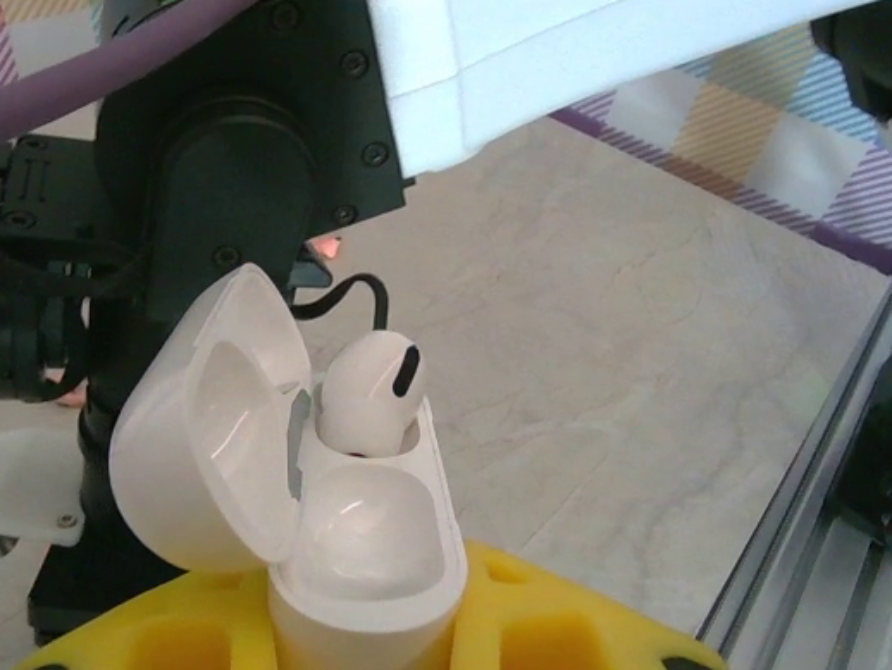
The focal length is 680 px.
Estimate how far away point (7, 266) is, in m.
0.16
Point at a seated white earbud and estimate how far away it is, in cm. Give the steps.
Position in the image: (374, 388)
Edges: (324, 384), (421, 403)
Apparent size = √((421 - 324)² + (403 - 384)²) = 99 px
Actual size ≈ 1.4 cm
Distance = focal length · actual size / apparent size = 680 · 1.4 / 99 = 9.6 cm
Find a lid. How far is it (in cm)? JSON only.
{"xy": [205, 483], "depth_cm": 5.9}
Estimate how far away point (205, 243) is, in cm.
14.7
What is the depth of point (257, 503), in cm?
6.8
